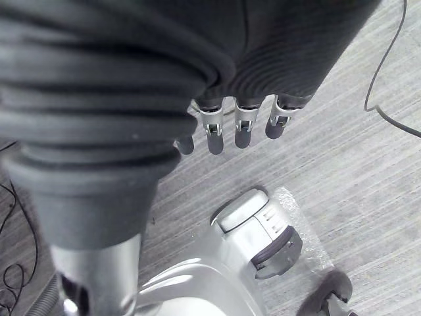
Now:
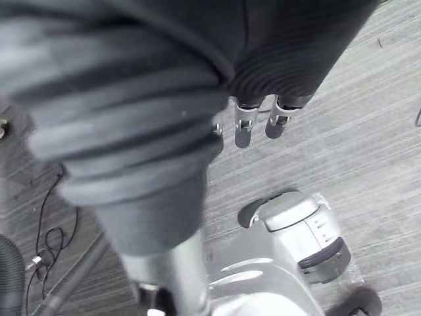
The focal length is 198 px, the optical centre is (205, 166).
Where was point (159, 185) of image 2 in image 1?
moved
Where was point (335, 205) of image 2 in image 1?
[299, 197]
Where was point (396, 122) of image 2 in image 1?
[342, 113]
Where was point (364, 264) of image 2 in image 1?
[331, 248]
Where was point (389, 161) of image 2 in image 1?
[340, 149]
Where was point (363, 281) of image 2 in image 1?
[333, 265]
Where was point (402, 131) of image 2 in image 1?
[348, 120]
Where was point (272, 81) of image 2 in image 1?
on the gripper
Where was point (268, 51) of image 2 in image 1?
on the gripper
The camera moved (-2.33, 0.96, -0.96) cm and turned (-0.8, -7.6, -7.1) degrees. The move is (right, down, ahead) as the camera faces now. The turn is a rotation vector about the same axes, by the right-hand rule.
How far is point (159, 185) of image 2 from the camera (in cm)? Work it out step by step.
In image 1: it moved, so can't triangulate
Depth ≈ 6.3 cm
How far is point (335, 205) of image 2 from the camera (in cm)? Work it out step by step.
In image 1: (299, 197)
Lens distortion: small
Without the rotation = (299, 197) rotated by (0.8, 7.6, 7.1) degrees = (328, 210)
Disparity in x = 328 - 335 = -7 px, too small to triangulate
Depth ≈ 51.2 cm
